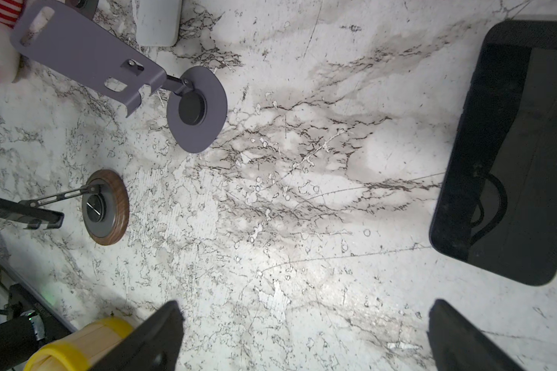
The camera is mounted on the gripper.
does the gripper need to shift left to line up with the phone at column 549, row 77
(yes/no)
No.

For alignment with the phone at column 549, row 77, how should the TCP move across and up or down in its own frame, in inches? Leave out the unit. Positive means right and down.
[5.8, -2.6]

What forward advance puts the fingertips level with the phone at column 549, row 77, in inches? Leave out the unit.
3.7

